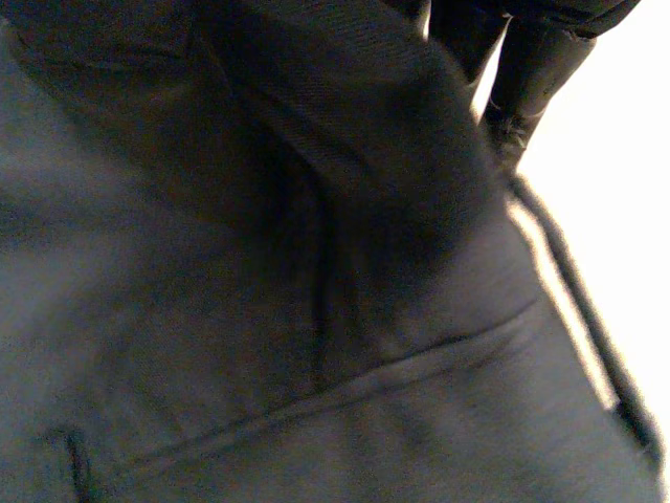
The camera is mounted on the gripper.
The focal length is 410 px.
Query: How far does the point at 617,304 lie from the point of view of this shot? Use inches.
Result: Its depth is about 21.2 inches.
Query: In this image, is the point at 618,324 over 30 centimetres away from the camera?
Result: Yes.
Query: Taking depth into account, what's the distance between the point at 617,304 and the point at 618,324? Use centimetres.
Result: roughly 2.6 centimetres
